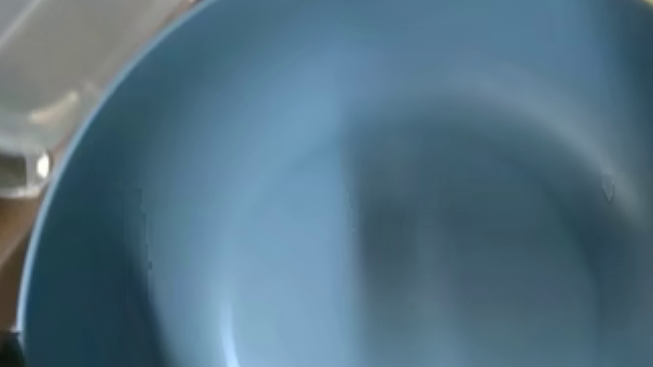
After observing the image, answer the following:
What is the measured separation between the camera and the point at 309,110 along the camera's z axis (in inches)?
8.31

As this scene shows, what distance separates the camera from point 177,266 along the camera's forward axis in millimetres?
208

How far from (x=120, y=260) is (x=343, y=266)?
68 millimetres

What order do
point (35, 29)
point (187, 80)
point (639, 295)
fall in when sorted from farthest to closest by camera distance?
point (639, 295)
point (187, 80)
point (35, 29)

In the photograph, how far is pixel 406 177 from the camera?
0.22 m

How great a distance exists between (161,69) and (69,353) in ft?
0.26

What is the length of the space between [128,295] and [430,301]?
9.2 centimetres

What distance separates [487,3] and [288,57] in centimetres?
6.0

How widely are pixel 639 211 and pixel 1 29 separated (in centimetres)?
18.4

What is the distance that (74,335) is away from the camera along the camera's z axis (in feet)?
0.57

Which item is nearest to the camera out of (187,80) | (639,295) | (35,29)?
(35,29)

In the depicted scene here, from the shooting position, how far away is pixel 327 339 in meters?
0.21

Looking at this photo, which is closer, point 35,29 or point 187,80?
point 35,29

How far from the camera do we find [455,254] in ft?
0.70

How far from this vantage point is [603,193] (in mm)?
209

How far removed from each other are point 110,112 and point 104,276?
0.151 feet

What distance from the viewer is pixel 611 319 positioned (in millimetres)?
207

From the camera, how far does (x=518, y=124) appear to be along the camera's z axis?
0.697 ft

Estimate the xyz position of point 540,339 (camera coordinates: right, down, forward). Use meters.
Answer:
(0.067, 0.049, 0.208)

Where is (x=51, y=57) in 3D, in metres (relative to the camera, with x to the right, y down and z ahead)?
(-0.076, -0.035, 0.182)

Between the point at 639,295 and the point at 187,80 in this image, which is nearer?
the point at 187,80

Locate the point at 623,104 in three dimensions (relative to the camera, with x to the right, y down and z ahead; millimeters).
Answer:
(86, -23, 188)

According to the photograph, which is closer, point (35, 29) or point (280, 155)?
point (35, 29)
